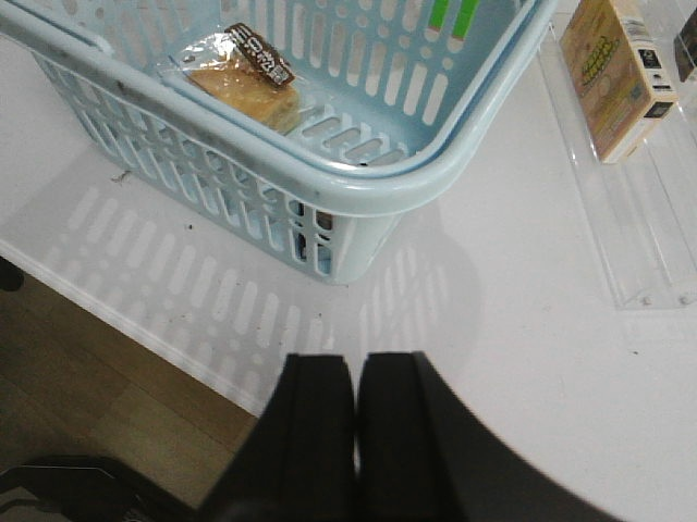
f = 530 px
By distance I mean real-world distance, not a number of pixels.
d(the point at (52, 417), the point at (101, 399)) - 9.3 centimetres
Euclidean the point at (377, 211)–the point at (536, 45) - 14.4 centimetres
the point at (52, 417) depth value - 107.2 centimetres
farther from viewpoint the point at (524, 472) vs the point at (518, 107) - the point at (518, 107)
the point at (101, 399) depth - 109.7 centimetres
